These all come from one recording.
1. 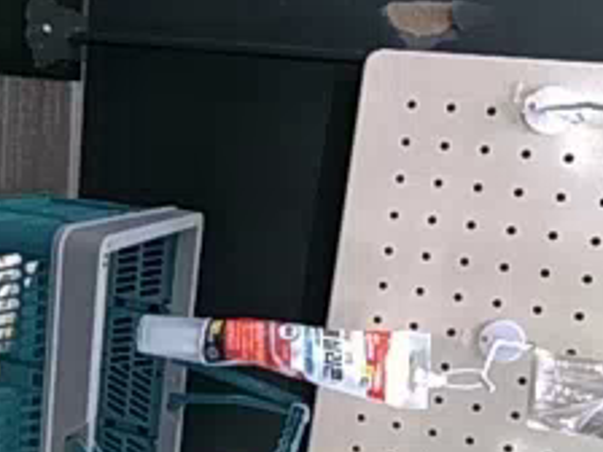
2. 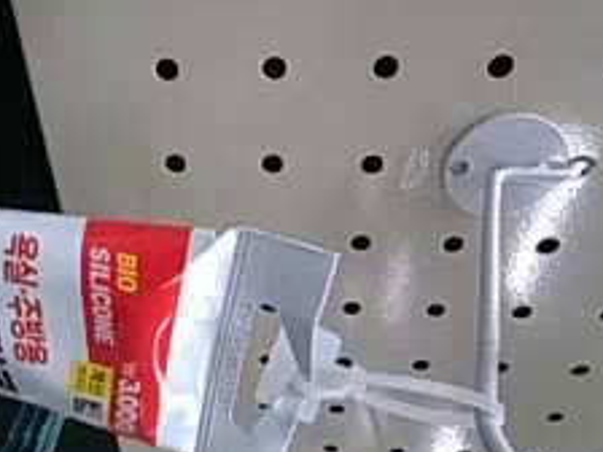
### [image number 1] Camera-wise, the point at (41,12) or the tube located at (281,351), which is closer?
The tube located at (281,351)

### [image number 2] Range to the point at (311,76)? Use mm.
~159 millimeters

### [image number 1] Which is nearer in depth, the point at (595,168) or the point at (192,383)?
The point at (595,168)

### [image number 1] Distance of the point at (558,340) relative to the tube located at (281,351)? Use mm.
~222 millimeters

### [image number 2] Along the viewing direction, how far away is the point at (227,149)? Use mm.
~171 millimeters

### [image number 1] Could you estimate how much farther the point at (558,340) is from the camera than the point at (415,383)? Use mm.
~82 millimeters

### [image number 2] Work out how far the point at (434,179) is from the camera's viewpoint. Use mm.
~179 millimeters

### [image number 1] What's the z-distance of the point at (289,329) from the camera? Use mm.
~408 millimeters

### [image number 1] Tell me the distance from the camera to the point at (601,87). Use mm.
~456 millimeters

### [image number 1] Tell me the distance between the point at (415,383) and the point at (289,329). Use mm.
~90 millimeters

